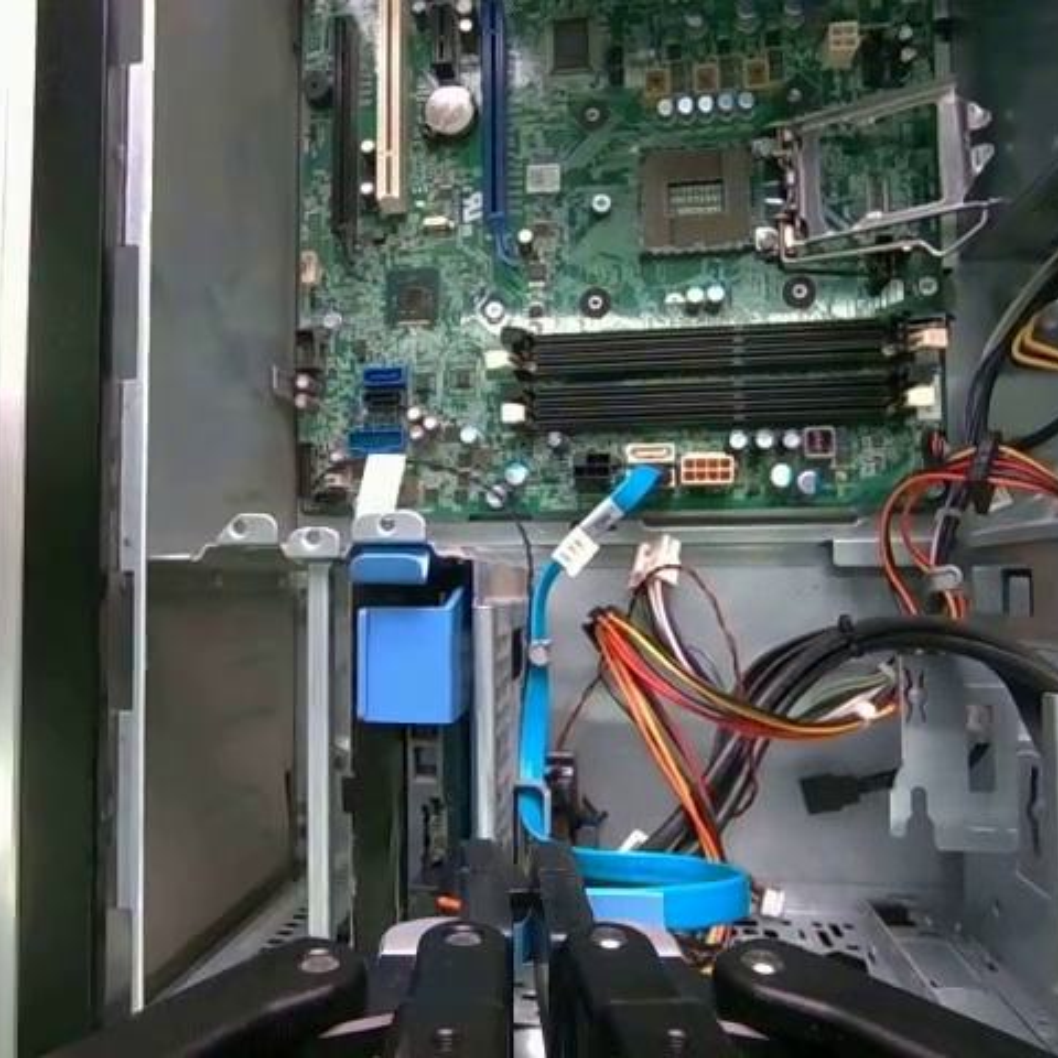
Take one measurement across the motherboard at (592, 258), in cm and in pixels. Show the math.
Actual size ≈ 24.2 cm
Opposite edges: (300, 258), (944, 258)
Size in pixels = 944 - 300 = 644 px
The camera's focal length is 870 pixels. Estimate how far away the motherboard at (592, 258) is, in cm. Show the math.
Distance = focal length × actual size / size in pixels = 870 × 24.2 / 644 = 32.7 cm
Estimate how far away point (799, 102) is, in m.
0.322
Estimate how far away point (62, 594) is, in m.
0.194
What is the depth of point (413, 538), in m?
0.196
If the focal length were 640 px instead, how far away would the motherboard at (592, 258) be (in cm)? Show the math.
Distance = focal length × actual size / size in pixels = 640 × 24.2 / 644 = 24.0 cm
